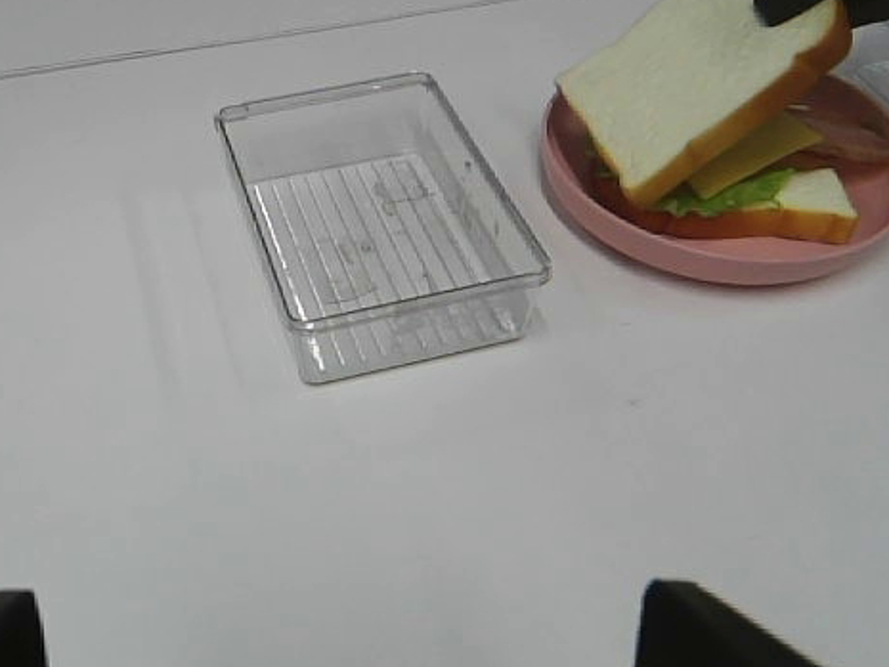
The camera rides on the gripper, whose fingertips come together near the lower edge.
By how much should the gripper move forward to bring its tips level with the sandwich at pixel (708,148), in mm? 394mm
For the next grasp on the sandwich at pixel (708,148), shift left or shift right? right
